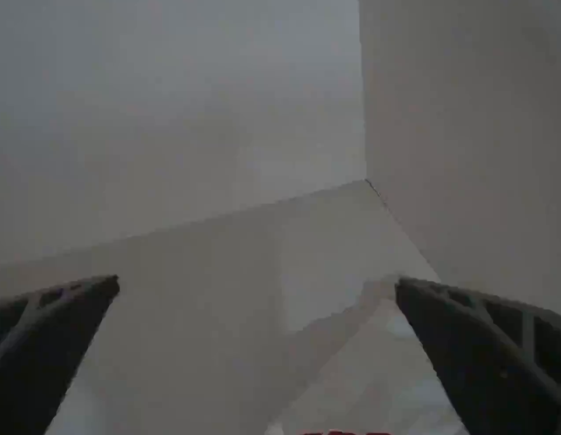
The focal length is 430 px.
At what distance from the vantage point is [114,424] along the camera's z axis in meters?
0.353

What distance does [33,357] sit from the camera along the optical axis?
73 mm

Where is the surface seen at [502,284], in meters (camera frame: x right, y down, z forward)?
(0.170, 0.054, 0.327)

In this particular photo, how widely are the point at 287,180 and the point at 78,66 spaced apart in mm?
273

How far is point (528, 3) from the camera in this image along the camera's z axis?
214 millimetres

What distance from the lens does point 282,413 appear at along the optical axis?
34.3 centimetres

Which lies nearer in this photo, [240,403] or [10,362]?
[10,362]

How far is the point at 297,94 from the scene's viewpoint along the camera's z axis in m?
0.469

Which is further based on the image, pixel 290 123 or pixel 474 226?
pixel 290 123

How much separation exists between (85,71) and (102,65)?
0.74 inches

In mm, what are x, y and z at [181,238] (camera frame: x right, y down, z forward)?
(-121, 28, 528)

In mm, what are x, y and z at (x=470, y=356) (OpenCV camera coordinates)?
(36, 27, 83)

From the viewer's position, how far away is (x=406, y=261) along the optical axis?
17.73 inches

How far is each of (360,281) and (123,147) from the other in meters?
0.294

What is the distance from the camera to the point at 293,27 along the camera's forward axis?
1.383ft

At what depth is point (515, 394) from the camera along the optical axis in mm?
71

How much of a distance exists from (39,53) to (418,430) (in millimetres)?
451

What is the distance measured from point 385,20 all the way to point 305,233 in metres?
0.247

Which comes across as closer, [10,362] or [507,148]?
[10,362]

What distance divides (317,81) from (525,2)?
0.880 feet

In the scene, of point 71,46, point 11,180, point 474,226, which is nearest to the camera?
point 474,226

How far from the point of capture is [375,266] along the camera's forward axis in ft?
1.483

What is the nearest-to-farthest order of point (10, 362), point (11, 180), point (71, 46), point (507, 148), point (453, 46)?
1. point (10, 362)
2. point (507, 148)
3. point (453, 46)
4. point (71, 46)
5. point (11, 180)
